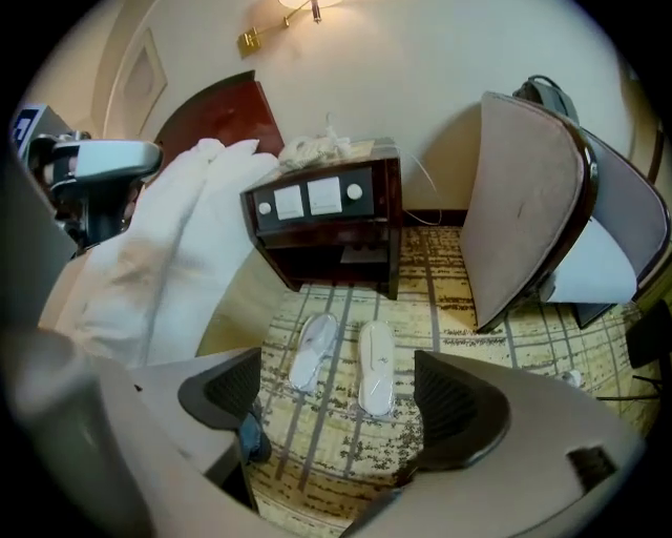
What is the direct line distance between the spot at column 354, row 353 and the spot at column 422, row 335?
A. 6 centimetres
B. 12 centimetres
C. 25 centimetres
-> C. 25 centimetres
Given the spot at column 422, row 335 and the spot at column 466, row 182, return the one farther from the camera.
A. the spot at column 422, row 335
B. the spot at column 466, row 182
-> B. the spot at column 466, row 182
What is the distance between the camera and the spot at column 356, row 189?
A. 35 centimetres
B. 61 centimetres
C. 107 centimetres
-> A. 35 centimetres
